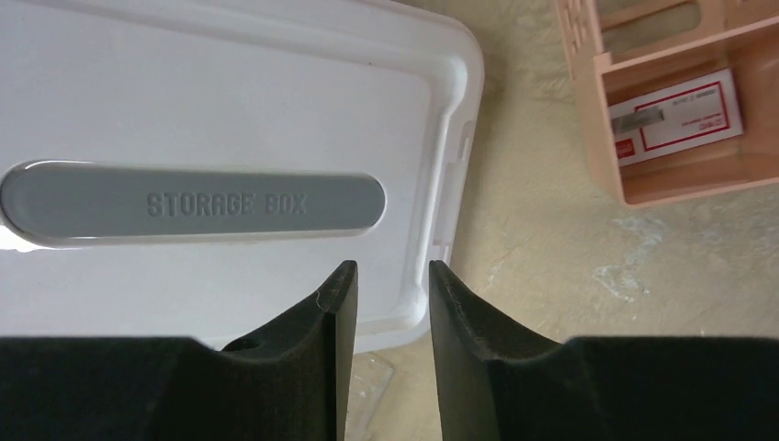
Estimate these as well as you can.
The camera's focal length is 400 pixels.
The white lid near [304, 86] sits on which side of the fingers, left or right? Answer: The answer is left.
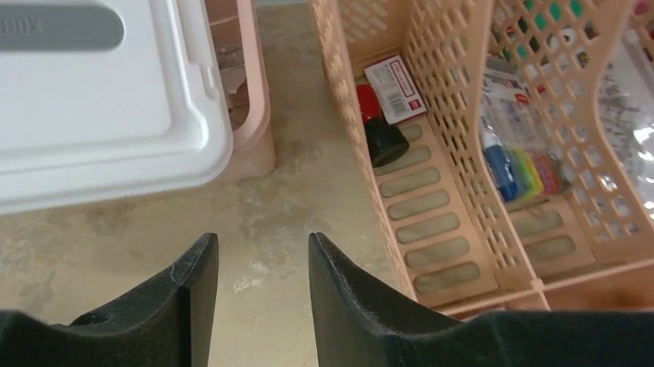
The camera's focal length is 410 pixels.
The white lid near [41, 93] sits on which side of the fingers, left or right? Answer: The answer is left.
